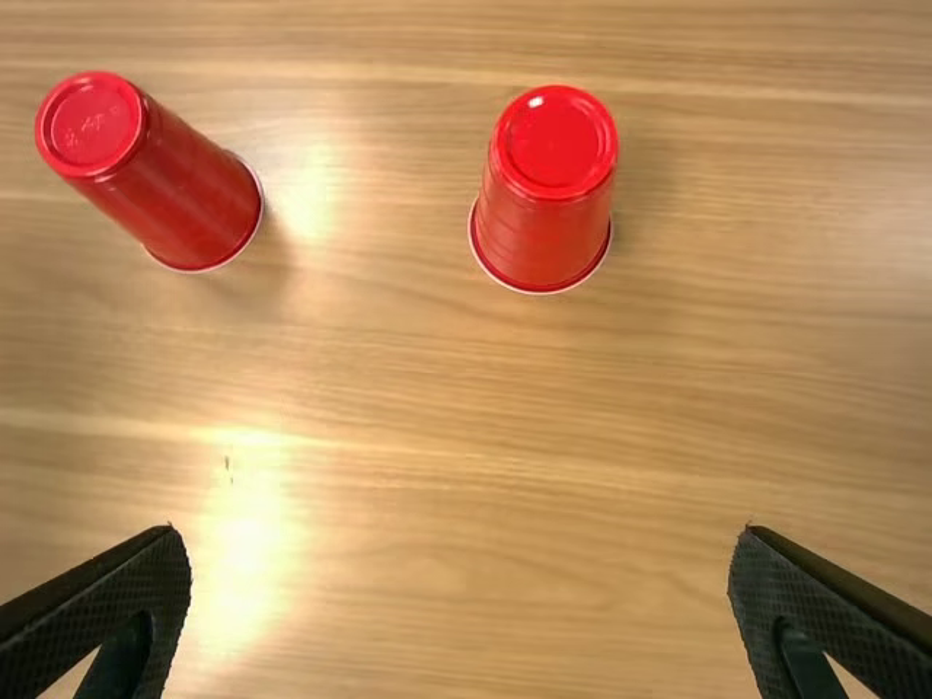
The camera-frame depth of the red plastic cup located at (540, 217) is 29 centimetres.
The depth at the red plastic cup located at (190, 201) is 35 centimetres.
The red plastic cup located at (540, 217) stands 11 centimetres high.
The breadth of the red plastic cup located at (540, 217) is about 7 centimetres.
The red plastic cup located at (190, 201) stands 11 centimetres high.
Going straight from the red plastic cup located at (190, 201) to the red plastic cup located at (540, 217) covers 22 centimetres.
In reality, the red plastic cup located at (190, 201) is 7 centimetres wide.
